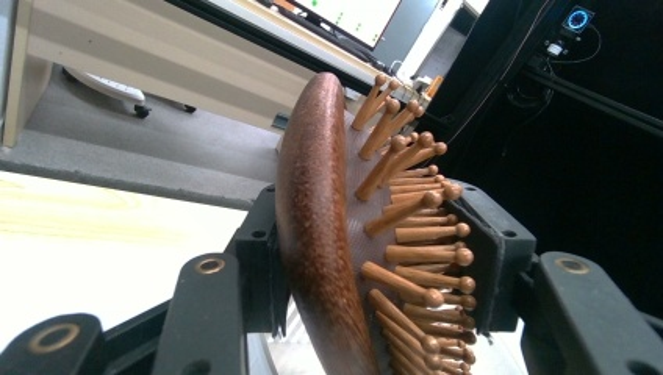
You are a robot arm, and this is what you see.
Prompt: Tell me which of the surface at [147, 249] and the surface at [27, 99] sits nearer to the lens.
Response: The surface at [147, 249].

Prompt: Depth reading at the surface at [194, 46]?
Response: Approximately 44.0 in.

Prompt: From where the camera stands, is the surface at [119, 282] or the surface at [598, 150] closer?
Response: The surface at [119, 282].

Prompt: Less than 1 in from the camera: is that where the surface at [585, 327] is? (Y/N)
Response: N.

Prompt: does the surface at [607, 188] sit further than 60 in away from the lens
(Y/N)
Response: N.

